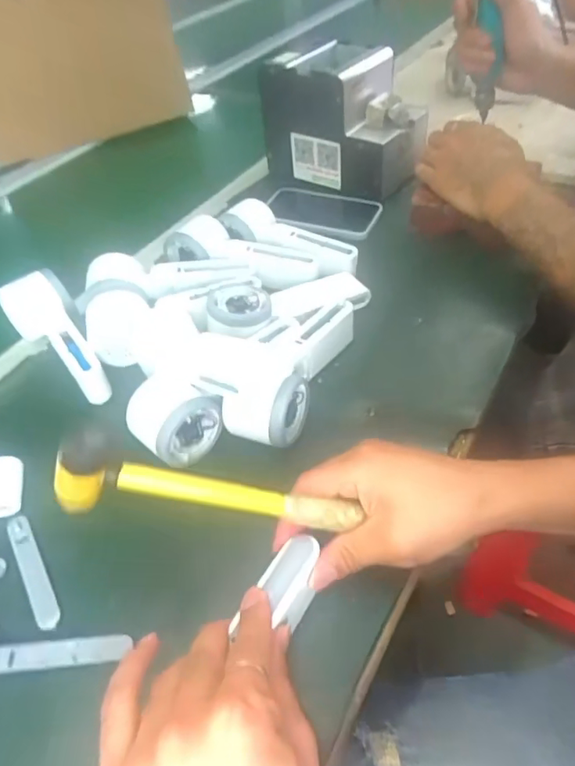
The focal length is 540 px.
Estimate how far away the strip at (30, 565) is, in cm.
37.7
